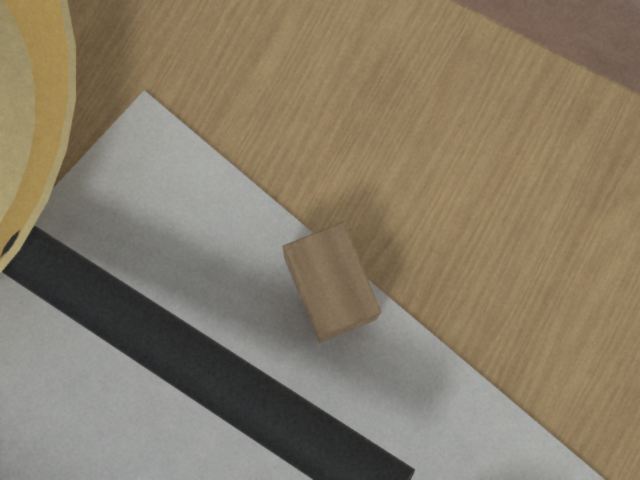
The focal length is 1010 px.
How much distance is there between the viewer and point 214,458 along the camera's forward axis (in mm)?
406

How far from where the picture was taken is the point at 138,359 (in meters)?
0.365

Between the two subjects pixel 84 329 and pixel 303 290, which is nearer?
pixel 303 290

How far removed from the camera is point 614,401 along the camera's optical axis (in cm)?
41.4

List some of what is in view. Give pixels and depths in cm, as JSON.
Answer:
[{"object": "block", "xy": [331, 282], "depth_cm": 38.5}]

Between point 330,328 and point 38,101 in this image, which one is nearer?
point 330,328

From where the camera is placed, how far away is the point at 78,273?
37.3cm

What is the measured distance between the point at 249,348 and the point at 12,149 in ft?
0.431

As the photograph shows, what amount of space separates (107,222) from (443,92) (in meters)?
0.154

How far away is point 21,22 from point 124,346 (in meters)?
0.158

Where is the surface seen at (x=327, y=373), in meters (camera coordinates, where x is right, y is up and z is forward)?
(0.003, -0.055, 0.412)

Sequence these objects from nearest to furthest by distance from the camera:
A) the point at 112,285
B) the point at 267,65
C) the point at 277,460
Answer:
1. the point at 112,285
2. the point at 277,460
3. the point at 267,65

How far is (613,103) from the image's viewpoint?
436 mm

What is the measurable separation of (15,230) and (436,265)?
0.171 m

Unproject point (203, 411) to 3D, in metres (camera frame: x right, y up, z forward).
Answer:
(-0.047, -0.070, 0.409)

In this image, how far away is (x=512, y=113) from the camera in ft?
1.427

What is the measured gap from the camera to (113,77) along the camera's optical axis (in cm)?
43.6

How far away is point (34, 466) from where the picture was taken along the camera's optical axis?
405mm
